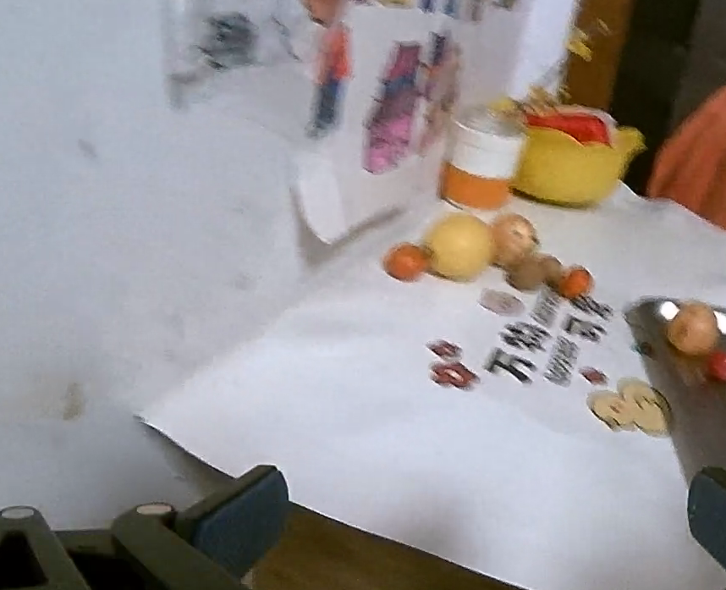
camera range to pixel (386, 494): 12.2 inches
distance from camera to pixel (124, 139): 11.0 inches
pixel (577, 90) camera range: 34.3 inches
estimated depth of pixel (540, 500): 12.4 inches
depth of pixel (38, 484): 11.0 inches
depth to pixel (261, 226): 16.5 inches
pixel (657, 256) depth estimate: 26.2 inches
